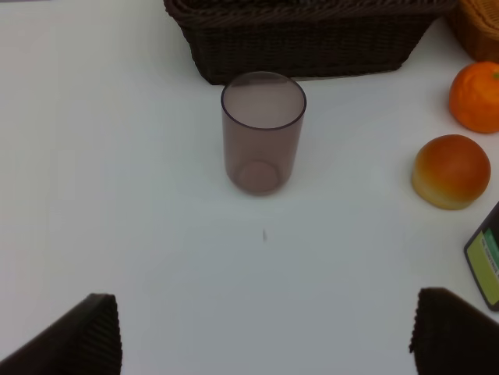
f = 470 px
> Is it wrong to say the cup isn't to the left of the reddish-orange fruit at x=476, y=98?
yes
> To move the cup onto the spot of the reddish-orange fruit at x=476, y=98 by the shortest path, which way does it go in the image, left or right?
right
